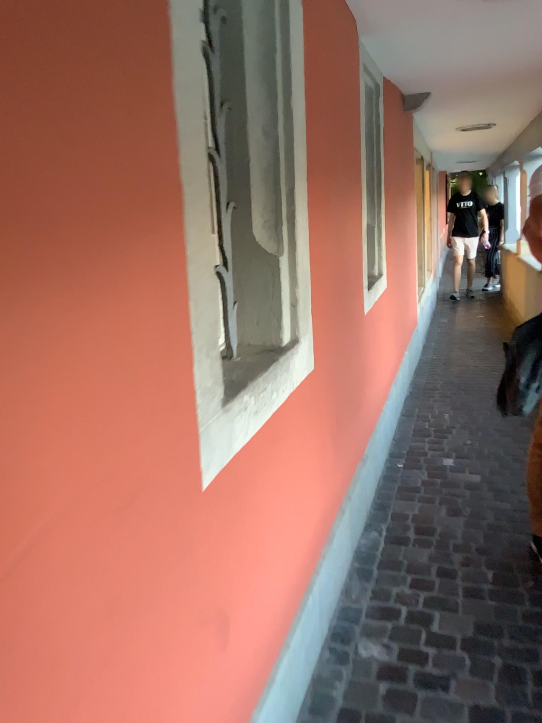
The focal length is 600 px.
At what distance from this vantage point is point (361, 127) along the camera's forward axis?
3.10 m

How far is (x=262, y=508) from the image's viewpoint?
1466mm

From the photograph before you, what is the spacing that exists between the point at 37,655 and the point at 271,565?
0.91m

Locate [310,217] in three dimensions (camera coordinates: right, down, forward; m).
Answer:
(0.13, -0.42, 1.84)

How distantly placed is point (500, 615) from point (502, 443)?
62.6 inches

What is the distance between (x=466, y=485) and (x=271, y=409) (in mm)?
1738

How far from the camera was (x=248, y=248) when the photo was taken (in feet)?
5.46

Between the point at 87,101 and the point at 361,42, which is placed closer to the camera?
the point at 87,101

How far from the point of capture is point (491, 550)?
93.0 inches

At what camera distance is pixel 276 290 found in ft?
5.47

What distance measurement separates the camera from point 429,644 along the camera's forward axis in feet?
6.15

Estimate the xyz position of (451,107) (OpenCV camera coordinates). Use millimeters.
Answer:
(1286, -1740, 4242)

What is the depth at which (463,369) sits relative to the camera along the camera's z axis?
492 centimetres

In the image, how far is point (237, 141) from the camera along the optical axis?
1.60m

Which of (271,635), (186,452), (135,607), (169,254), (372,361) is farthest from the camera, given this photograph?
(372,361)

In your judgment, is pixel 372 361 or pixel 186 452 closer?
pixel 186 452

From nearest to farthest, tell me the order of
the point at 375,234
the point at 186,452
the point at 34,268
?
the point at 34,268 → the point at 186,452 → the point at 375,234

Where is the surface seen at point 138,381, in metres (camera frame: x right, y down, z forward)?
(-0.19, 0.04, 0.87)

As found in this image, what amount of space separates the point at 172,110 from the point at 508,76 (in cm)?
317

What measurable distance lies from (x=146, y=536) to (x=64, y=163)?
535 mm

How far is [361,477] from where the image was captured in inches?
108

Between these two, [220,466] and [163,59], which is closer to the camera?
[163,59]

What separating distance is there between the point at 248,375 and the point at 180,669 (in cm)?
64
